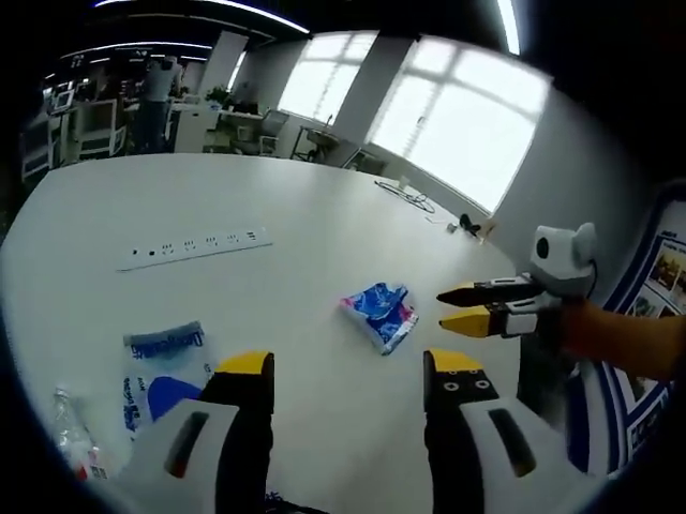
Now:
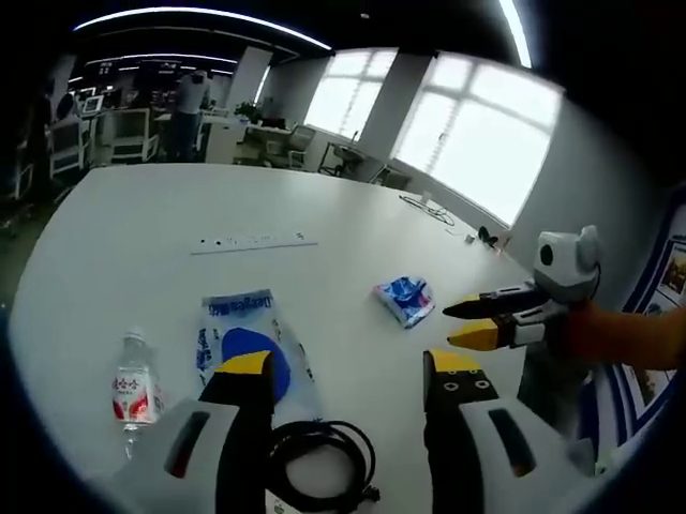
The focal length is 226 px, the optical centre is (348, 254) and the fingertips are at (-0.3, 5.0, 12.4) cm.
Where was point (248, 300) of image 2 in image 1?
[172, 339]
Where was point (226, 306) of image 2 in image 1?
[150, 347]
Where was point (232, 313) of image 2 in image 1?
[157, 355]
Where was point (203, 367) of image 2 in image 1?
[132, 427]
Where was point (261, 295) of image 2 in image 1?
[187, 331]
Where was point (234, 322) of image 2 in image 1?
[160, 368]
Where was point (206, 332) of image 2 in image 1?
[130, 382]
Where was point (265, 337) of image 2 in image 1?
[194, 388]
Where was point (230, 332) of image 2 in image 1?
[156, 381]
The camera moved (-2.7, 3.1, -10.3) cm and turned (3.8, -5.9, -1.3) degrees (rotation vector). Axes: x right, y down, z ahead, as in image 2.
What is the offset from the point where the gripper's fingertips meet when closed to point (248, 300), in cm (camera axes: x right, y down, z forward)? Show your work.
In image 1: (172, 339)
Lens distortion: too large to triangulate
Depth by eye ≈ 28.0 cm
Right of the camera ≈ -13.6 cm
Down from the camera ≈ 6.2 cm
From the fingertips = (right, down, depth) − fingertips = (-13.6, 6.2, 28.0) − (-0.3, 5.0, 12.4) = (-13.3, 1.2, 15.6) cm
Would the fingertips close on that exact spot? no
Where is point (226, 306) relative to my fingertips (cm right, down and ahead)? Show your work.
In image 1: (150, 347)
Lens distortion: too large to triangulate
Depth by eye ≈ 26.3 cm
Right of the camera ≈ -16.2 cm
Down from the camera ≈ 7.0 cm
From the fingertips = (right, down, depth) − fingertips = (-16.2, 7.0, 26.3) − (-0.3, 5.0, 12.4) = (-15.9, 2.0, 13.9) cm
Would the fingertips close on that exact spot? no
